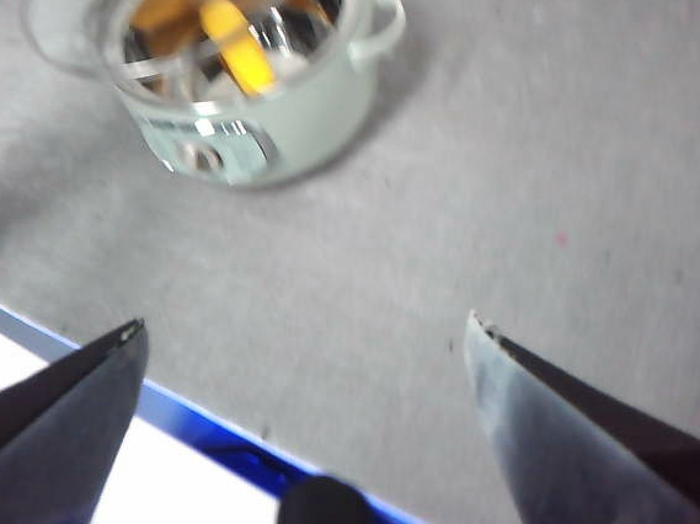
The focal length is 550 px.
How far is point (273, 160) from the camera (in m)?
0.49
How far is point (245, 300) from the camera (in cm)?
49.3
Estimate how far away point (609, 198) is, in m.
0.48
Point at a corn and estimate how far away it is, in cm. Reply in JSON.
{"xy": [236, 48], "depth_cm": 51.5}
